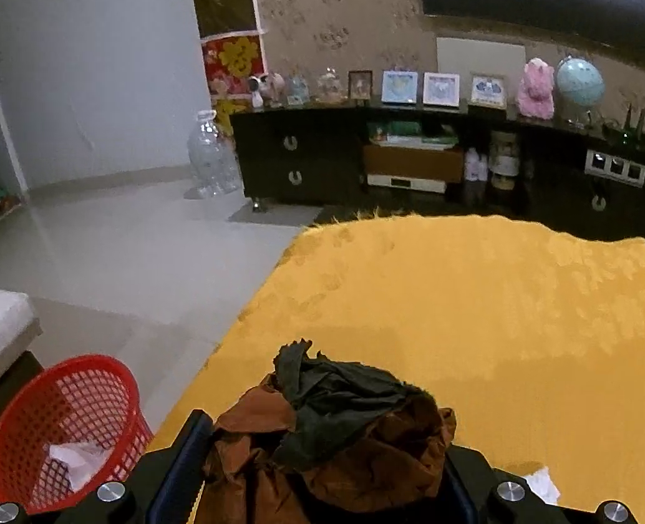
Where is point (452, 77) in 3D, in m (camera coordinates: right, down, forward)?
(0.441, -0.648, 1.168)

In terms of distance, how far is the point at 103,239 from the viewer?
1.675 metres

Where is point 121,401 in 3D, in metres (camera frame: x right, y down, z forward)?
(-0.236, 0.155, 0.384)

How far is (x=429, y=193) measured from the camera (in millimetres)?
1381

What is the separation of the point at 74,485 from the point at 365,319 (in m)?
0.388

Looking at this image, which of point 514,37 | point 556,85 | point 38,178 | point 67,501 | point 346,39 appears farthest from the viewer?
point 38,178

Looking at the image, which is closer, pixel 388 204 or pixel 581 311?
pixel 581 311

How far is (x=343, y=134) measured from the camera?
133.0 cm

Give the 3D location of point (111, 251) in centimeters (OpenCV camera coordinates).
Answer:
(-94.0, -7.5, 154.6)

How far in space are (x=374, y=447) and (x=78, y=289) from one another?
1583 millimetres

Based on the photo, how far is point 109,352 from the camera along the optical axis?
3.221ft

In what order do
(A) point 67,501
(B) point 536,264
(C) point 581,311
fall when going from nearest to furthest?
(A) point 67,501 → (C) point 581,311 → (B) point 536,264

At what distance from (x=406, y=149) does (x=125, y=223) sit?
139.4cm

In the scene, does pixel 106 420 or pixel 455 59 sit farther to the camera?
pixel 455 59

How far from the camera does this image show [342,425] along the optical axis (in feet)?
0.260

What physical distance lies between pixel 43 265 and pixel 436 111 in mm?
1868

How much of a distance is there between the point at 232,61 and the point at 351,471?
199.6 centimetres

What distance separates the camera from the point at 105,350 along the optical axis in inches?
38.97

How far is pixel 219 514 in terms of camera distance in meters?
0.076

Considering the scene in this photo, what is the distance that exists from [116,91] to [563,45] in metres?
2.433

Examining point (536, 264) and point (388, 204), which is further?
point (388, 204)

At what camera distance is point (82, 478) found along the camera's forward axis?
0.325 metres

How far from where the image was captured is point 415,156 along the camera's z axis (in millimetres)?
1327
